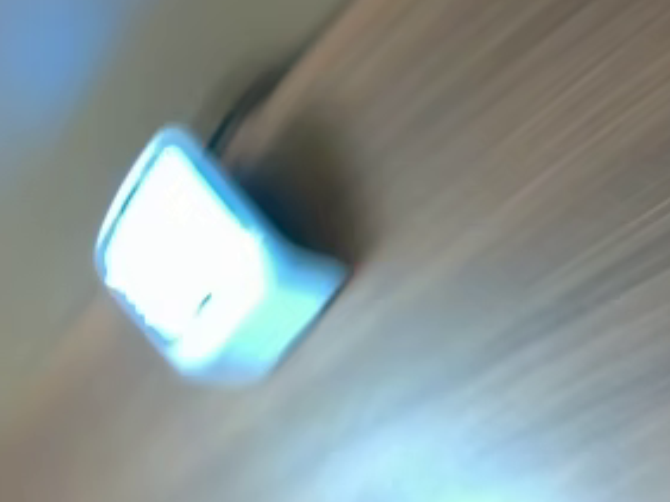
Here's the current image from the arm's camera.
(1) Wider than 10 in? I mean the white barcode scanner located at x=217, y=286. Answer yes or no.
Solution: No
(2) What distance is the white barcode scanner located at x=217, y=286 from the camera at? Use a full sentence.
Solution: The camera sees the white barcode scanner located at x=217, y=286 at a depth of 442 mm.
